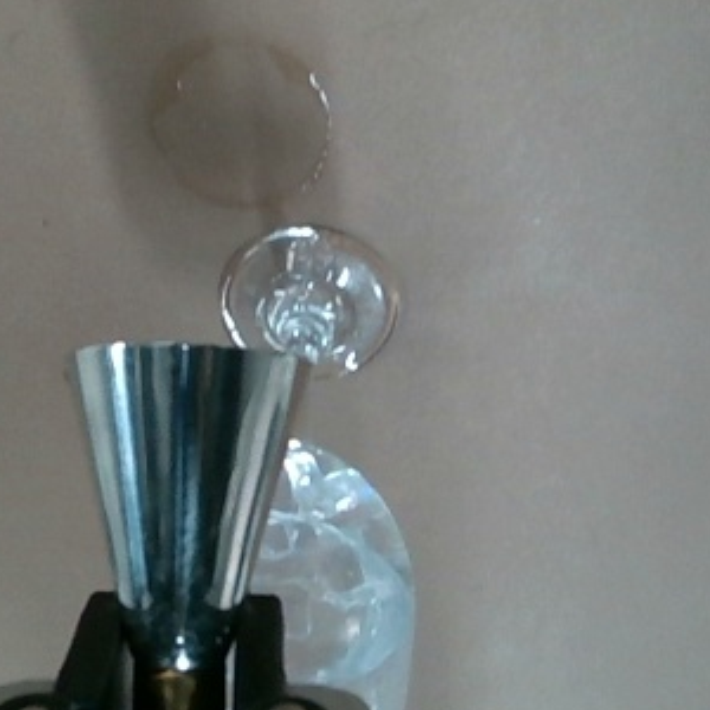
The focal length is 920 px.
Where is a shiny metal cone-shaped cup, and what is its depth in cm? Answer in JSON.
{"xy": [188, 422], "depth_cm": 13.5}
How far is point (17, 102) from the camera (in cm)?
32.5
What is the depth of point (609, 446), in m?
0.379
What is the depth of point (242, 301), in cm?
36.0
